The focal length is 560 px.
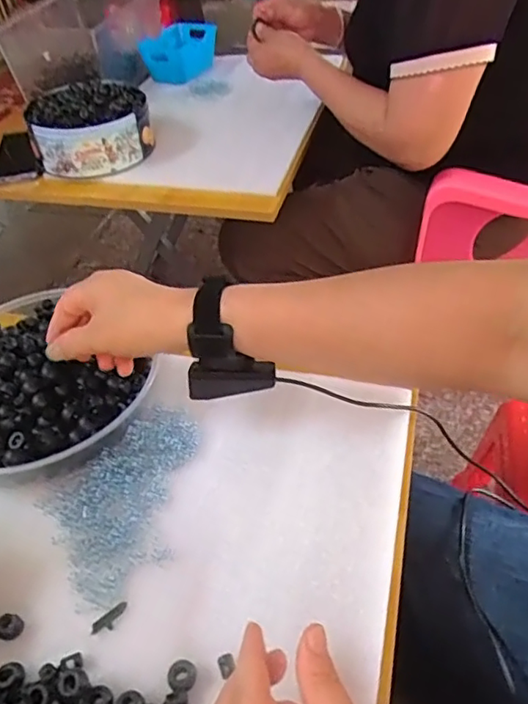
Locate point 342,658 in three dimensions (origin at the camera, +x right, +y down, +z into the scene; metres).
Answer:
(0.050, 0.195, 0.358)

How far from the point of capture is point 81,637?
1.230 ft

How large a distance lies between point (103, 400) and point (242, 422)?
120 millimetres

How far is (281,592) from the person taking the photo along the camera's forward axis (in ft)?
1.276

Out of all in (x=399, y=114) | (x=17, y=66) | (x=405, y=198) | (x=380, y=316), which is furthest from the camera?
(x=17, y=66)

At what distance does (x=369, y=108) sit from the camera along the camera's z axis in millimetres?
724

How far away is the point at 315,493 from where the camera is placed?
443mm

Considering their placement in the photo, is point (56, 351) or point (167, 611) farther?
point (56, 351)

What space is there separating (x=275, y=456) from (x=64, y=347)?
19.6 cm

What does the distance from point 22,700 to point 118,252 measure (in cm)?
131.2

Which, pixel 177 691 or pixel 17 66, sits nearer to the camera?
pixel 177 691

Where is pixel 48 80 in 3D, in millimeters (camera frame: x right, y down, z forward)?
(-386, -487, 1009)

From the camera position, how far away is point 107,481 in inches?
17.63

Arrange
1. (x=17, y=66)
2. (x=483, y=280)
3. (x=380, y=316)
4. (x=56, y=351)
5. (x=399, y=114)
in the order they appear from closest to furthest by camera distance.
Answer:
(x=483, y=280), (x=380, y=316), (x=56, y=351), (x=399, y=114), (x=17, y=66)

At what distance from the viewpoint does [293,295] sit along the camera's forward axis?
0.396 m

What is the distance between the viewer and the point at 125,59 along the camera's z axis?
103.5cm

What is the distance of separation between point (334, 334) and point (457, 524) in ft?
0.682

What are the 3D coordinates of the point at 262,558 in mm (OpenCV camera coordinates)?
(-1, 149, 407)

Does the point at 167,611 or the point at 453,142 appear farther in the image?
the point at 453,142

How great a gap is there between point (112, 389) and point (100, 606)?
0.571 ft

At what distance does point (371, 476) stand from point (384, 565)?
7.3 cm

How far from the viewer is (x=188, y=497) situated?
1.462 ft

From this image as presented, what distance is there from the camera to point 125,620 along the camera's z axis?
0.382 meters
